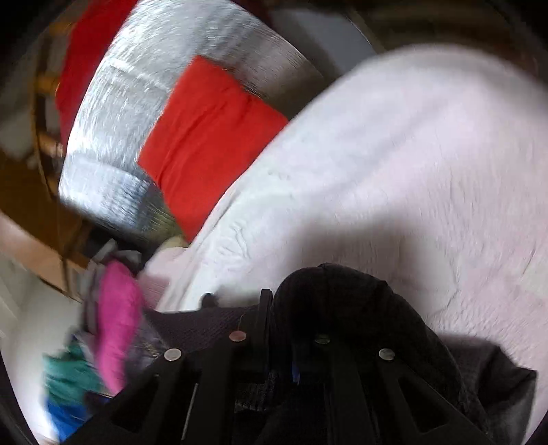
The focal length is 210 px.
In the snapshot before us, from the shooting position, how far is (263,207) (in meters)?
0.27

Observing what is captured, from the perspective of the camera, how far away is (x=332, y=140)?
218 millimetres

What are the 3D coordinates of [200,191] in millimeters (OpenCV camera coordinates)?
(-181, -117, 465)

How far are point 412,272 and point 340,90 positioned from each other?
0.30 meters

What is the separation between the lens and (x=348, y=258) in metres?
0.14

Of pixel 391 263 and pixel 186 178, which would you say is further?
pixel 186 178

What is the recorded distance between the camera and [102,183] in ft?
1.93

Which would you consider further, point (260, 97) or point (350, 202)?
point (260, 97)

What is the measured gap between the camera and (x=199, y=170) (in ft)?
1.50

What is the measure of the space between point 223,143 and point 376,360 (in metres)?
0.47

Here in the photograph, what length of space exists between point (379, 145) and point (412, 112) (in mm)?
53

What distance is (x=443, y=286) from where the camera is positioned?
0.289 ft

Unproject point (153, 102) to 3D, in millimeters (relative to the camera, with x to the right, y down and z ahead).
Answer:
(-386, -431, 462)

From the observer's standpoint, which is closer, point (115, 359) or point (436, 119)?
point (436, 119)

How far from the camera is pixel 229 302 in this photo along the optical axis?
240mm

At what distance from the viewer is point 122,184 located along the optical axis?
626 mm

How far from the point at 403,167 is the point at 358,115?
0.363 feet
